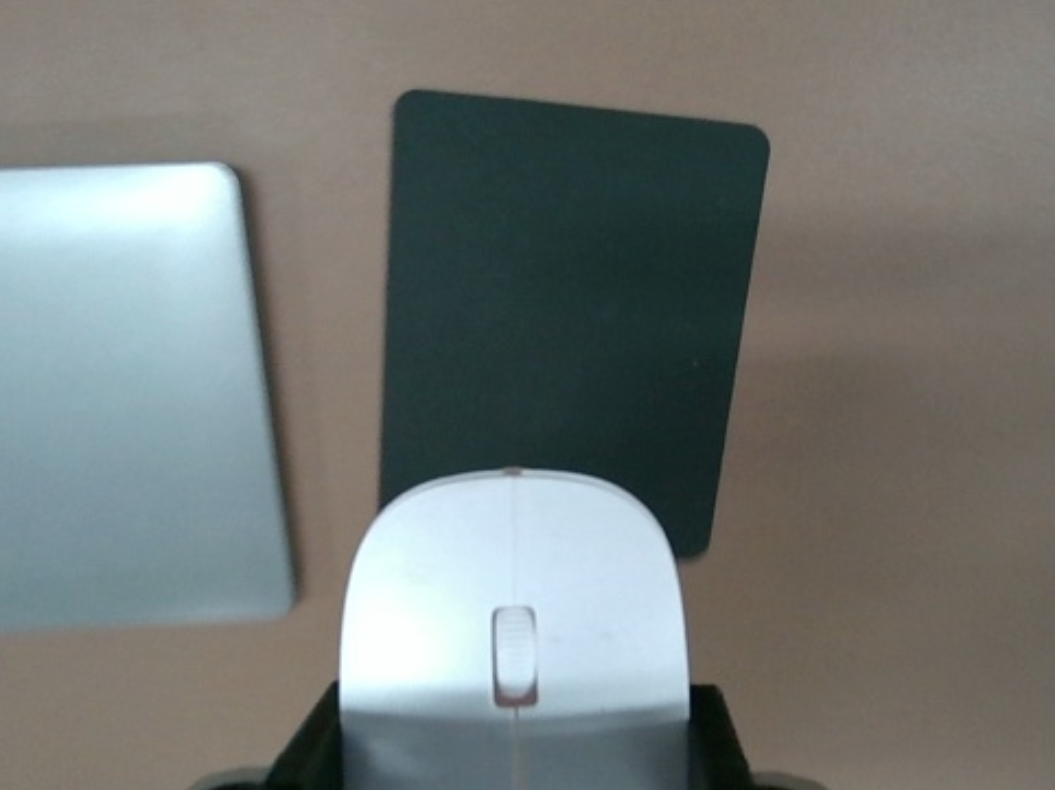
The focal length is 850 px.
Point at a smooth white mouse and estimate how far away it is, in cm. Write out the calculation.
Position in the image: (517, 679)
Endpoints: (342, 709), (688, 709)
Size in the image = 688 - 342 = 346 px
True size ≈ 5.7 cm
Depth = focal length × true size / size in the image = 850 × 5.7 / 346 = 14.0 cm
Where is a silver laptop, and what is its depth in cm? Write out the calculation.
Position in the image: (75, 456)
Endpoints: (67, 169), (81, 624)
Size in the image = √((81 - 67)² + (624 - 169)²) = 455 px
True size ≈ 21.5 cm
Depth = focal length × true size / size in the image = 850 × 21.5 / 455 = 40.2 cm
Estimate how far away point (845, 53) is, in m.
0.364
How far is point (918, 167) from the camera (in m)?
0.380
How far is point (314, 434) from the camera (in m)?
0.398
